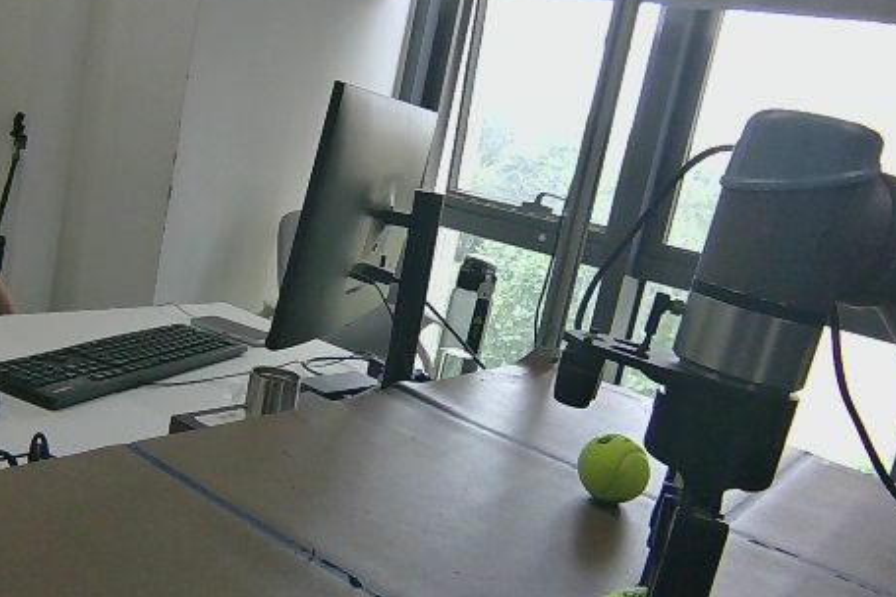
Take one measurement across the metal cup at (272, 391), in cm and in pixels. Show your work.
True size ~ 5.6 cm
Edge pixels: (246, 391), (297, 391)
Size in pixels = 297 - 246 = 51 px
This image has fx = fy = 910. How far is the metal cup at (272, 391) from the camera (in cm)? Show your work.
Distance = focal length * true size / size in pixels = 910 * 5.6 / 51 = 99.9 cm
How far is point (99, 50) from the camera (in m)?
2.554
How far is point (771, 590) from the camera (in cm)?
75.3
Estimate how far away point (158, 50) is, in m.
2.440
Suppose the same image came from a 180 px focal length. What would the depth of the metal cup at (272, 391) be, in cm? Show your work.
Distance = focal length * true size / size in pixels = 180 * 5.6 / 51 = 19.8 cm
